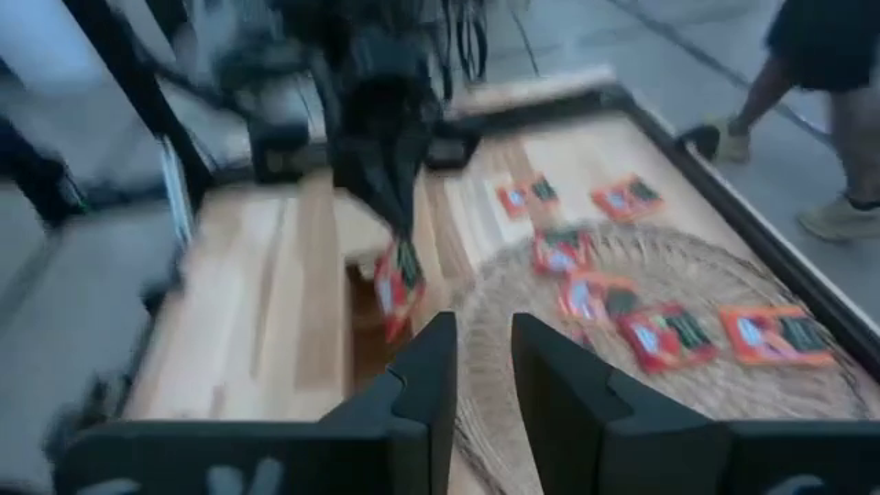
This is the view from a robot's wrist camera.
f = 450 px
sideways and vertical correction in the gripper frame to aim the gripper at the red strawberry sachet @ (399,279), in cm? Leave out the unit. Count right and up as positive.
(-4, -8)
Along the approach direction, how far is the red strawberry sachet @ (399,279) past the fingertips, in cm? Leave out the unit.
21
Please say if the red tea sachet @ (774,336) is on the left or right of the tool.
right
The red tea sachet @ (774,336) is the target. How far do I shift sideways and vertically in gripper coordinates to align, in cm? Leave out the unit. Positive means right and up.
(31, -17)
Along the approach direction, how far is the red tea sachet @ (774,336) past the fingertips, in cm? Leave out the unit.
27
